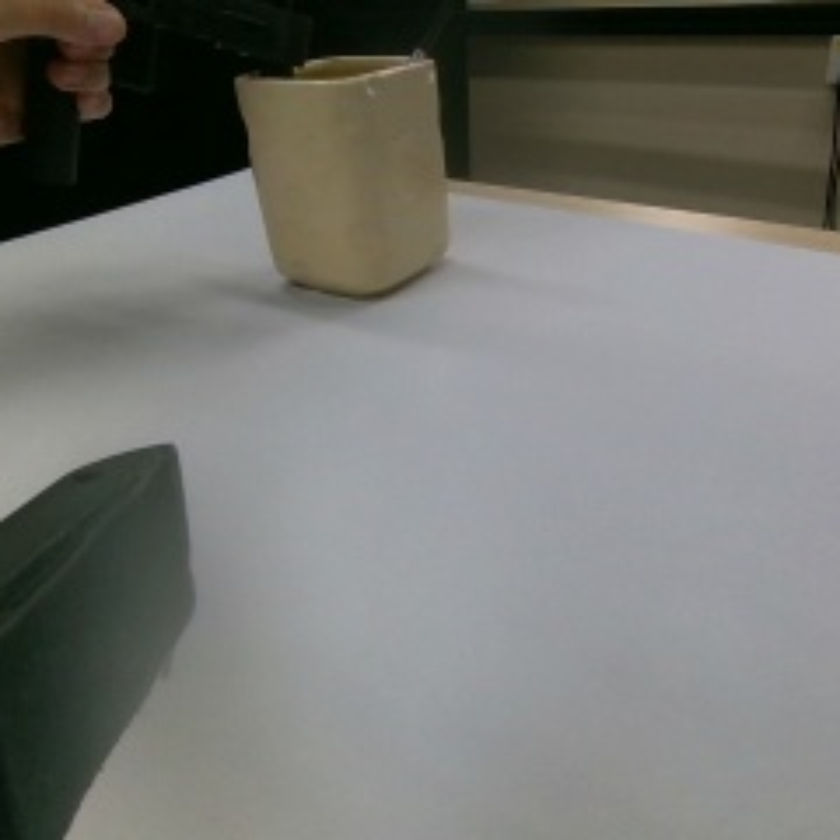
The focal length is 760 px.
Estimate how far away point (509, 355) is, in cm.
33.5
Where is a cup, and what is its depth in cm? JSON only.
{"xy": [344, 117], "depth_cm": 34.9}
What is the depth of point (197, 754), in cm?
17.4
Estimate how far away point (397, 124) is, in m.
0.368
